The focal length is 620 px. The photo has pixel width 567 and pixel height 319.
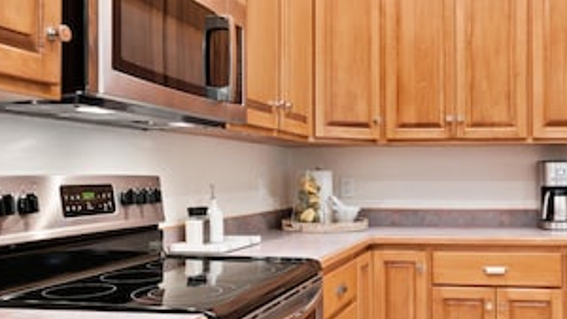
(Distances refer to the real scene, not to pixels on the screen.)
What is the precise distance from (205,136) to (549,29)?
1.71m

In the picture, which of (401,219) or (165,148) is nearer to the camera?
(165,148)

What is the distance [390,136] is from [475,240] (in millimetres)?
727

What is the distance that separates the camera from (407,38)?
10.3 feet

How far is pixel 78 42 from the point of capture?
1418 millimetres

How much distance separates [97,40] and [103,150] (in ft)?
2.33

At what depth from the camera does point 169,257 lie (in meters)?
2.20

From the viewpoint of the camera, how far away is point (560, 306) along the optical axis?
8.51 feet

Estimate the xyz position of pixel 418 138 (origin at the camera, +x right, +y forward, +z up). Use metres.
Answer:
(0.69, 3.11, 0.11)

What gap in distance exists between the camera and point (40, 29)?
1326 mm

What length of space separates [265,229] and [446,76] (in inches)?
47.1

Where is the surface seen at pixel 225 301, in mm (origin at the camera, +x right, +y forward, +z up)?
(-120, 1408, -314)

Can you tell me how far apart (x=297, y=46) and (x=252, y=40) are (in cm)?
54

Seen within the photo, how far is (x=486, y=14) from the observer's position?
299cm

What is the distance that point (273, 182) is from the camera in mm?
3356

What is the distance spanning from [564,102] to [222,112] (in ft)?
5.88

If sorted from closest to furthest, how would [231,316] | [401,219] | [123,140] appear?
[231,316], [123,140], [401,219]

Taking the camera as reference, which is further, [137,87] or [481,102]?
[481,102]

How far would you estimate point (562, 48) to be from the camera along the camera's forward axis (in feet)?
9.37

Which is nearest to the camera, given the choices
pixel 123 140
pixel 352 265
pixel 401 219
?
pixel 123 140

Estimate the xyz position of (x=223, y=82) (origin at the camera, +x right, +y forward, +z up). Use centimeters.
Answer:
(-17, 192, 23)

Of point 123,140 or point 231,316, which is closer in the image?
point 231,316

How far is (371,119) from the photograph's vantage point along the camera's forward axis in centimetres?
314
